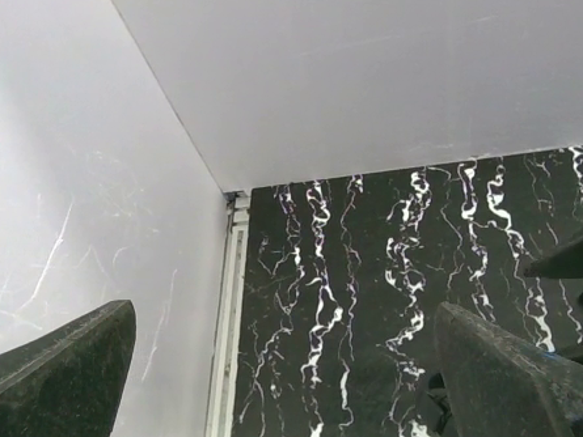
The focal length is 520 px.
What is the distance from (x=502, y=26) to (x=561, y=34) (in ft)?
0.247

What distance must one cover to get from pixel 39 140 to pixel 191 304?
0.327 metres

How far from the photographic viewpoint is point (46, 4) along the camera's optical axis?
483 mm

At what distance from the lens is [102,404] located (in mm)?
123

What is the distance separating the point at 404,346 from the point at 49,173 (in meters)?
0.457

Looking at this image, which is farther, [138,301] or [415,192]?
[415,192]

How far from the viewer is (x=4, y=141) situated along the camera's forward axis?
1.333 ft

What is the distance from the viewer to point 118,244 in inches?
21.59

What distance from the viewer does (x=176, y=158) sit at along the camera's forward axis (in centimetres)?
72.2

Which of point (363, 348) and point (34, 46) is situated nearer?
point (34, 46)

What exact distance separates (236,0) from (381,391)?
500mm

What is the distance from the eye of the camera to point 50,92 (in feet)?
1.550

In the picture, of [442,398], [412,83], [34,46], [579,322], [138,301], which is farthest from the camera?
[412,83]

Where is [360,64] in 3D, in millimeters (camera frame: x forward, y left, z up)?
(678, -90, 199)

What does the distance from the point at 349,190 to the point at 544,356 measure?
72.7 cm

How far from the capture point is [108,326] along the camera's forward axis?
127 millimetres

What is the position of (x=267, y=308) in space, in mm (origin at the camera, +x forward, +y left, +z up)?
(731, 34, -129)

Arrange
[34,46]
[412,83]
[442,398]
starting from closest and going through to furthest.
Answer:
[442,398], [34,46], [412,83]

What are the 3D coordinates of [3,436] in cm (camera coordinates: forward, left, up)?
(8.0, 4.7, -3.5)

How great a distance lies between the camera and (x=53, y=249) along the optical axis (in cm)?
44.5

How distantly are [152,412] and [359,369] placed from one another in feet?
0.849

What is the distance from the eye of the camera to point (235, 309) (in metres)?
0.743

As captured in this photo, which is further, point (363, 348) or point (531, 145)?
point (531, 145)
